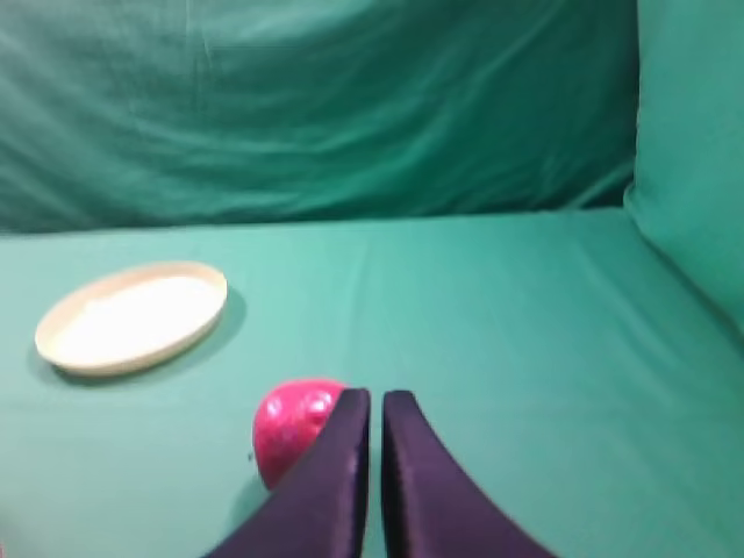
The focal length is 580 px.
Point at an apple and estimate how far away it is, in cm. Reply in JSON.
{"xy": [292, 429], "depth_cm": 35.1}
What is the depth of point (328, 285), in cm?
63.4
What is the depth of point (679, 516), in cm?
35.3
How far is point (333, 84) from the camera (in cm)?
71.4
